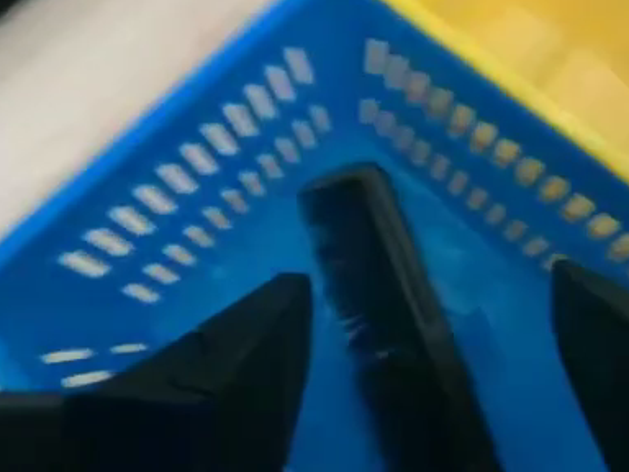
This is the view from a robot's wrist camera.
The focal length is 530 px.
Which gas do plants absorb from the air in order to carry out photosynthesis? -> Carbon dioxide
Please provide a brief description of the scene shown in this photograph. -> The blurry photograph shows a long, dark object lying in a blue plastic basket with slotted sides, with something yellow beyond the basket and the dark jaws of a gripper in the foreground.
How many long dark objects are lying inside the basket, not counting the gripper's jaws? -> One
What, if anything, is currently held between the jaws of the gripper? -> Nothing; the jaws are open
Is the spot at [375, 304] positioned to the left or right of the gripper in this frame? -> Left
